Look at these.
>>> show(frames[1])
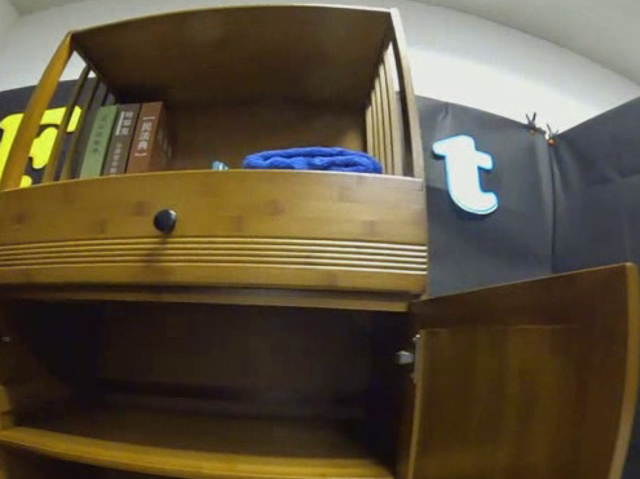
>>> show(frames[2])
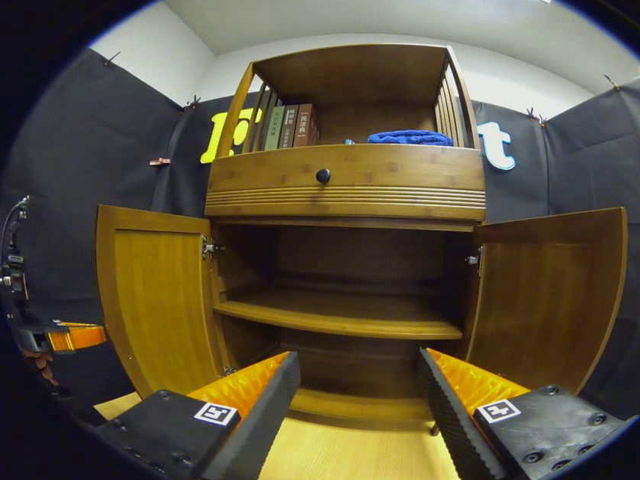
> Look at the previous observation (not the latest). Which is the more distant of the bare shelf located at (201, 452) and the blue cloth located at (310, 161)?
The blue cloth
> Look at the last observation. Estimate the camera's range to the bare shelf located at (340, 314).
About 0.507m
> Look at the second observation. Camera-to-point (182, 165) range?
About 0.930m
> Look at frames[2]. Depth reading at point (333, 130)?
About 0.812m
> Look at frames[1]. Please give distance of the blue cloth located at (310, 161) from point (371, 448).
About 0.463m
